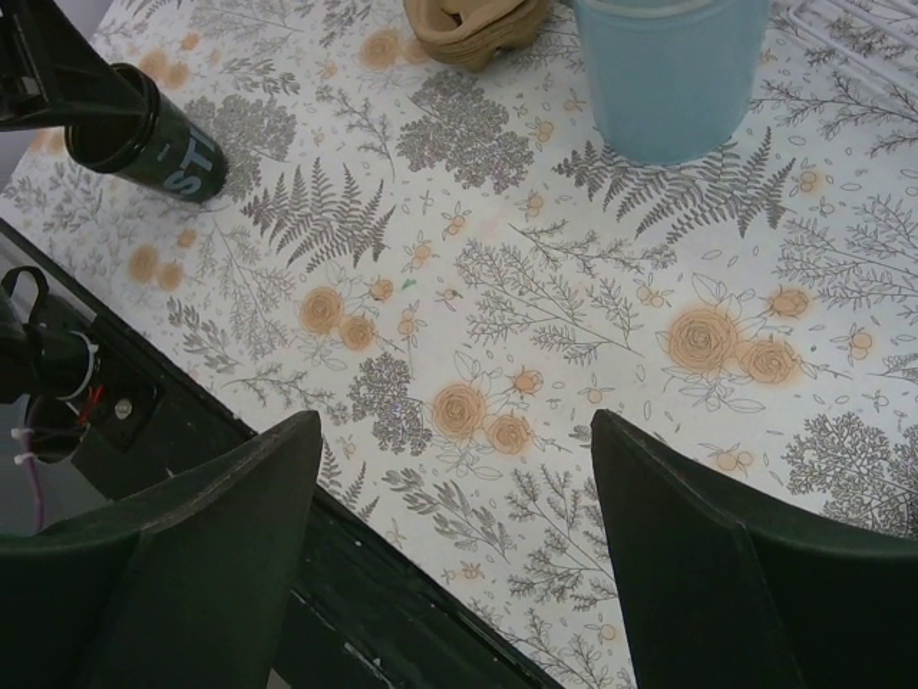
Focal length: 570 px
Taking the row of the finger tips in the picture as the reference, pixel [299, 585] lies below it.
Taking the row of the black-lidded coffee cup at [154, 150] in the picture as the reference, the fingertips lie below it.
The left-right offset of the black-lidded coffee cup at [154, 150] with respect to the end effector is 0.242 meters left.
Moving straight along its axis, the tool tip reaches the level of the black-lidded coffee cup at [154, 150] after 0.324 meters.
